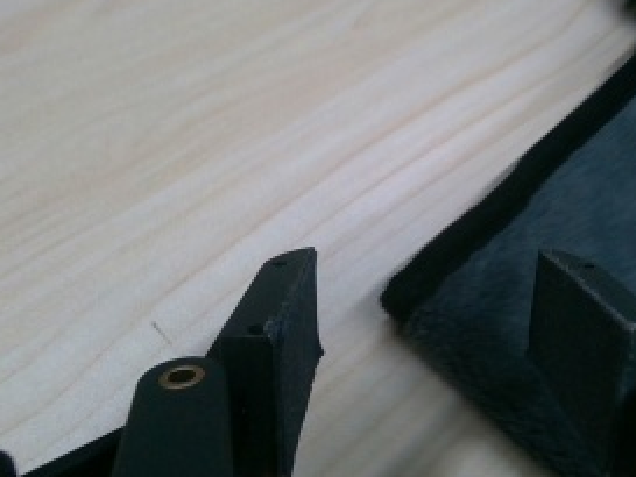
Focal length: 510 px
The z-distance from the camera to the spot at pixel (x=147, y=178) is 161 mm.
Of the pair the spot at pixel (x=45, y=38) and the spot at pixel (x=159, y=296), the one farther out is the spot at pixel (x=45, y=38).
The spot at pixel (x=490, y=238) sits 135 mm from the camera.
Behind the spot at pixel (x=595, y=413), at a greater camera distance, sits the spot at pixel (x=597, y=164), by 86 mm.
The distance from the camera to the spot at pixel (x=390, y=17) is 203 mm.
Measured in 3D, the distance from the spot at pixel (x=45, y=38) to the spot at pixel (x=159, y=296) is 122 mm.
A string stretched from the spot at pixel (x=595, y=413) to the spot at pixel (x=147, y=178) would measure 137 mm.
